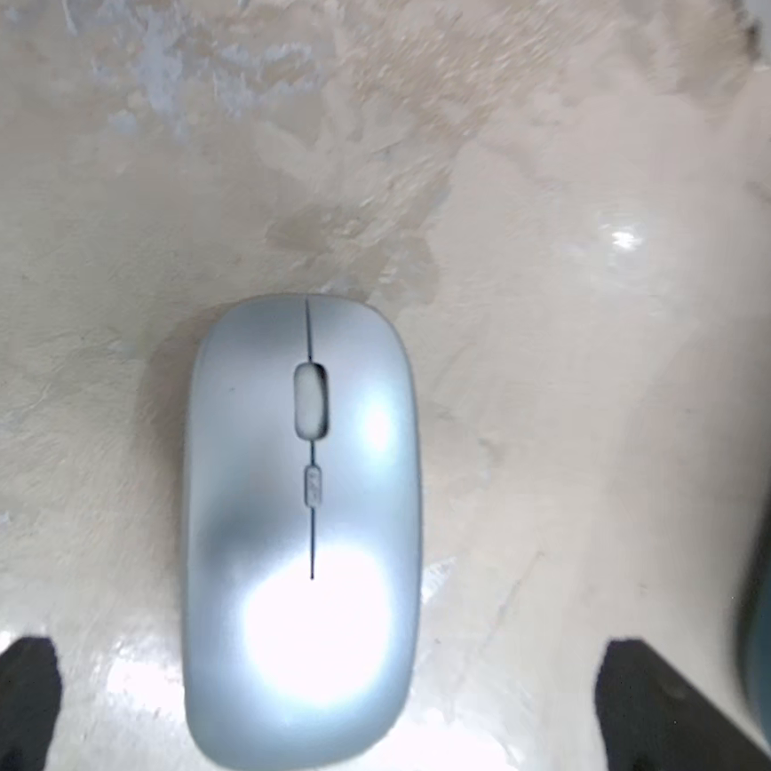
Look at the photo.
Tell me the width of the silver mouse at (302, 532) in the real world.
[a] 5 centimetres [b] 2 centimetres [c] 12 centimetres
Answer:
a
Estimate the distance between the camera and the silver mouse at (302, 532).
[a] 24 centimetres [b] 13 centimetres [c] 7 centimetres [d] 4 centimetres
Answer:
b
